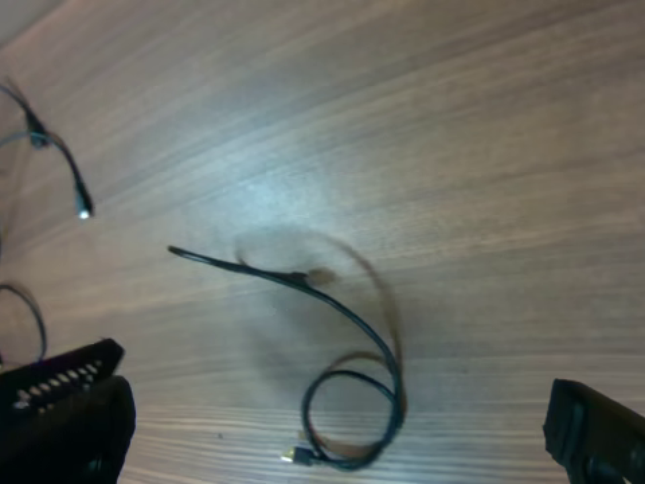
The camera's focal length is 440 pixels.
Estimate depth: the surface at <282, 147>.
A: 24.6 cm B: 41.1 cm
B

How much larger is the depth of the surface at <148, 241> than that of the surface at <47, 367>?
A: 105.5 cm B: 52.1 cm C: 25.7 cm D: 213.7 cm
C

Depth of the surface at <231, 369> from the viewer?
A: 10.0 cm B: 28.1 cm C: 47.1 cm D: 16.8 cm
C

